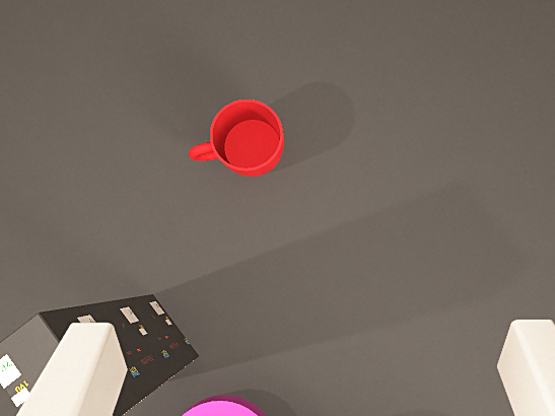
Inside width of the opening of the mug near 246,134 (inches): 3
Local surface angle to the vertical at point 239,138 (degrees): 90
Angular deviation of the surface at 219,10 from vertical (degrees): 90
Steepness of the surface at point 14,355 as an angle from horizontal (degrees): 0
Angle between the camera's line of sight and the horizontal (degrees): 82
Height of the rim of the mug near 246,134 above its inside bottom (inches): 2
